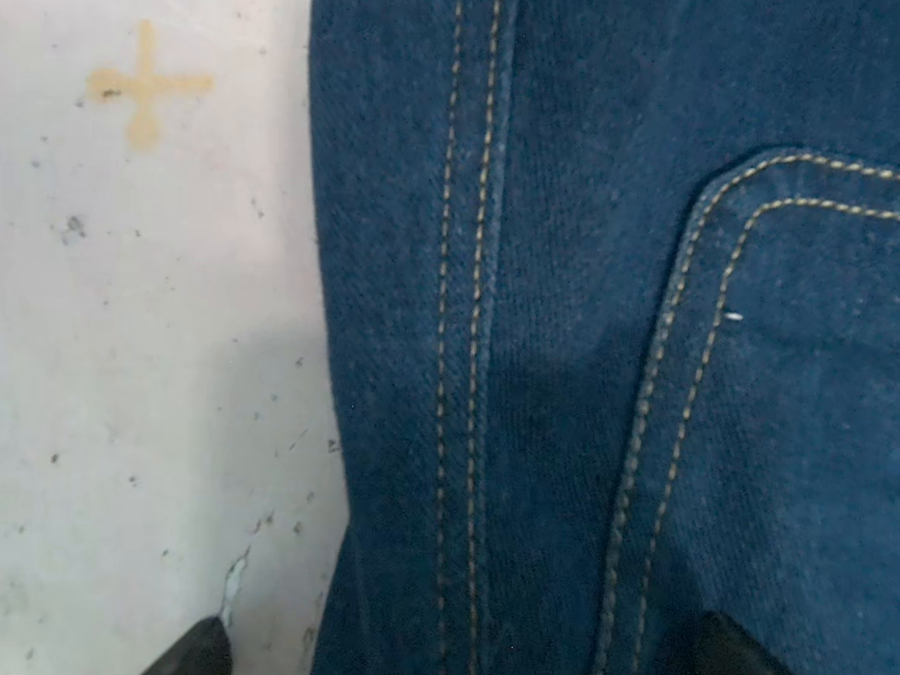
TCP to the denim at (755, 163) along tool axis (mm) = 35
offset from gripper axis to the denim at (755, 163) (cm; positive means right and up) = (5.6, 7.3)
